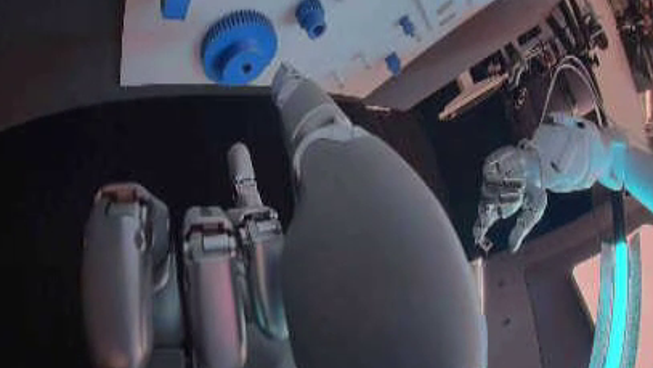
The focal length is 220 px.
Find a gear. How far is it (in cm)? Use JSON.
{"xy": [239, 45], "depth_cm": 13.9}
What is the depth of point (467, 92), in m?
1.20
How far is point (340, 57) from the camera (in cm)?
24.0
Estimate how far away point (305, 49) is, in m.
0.20
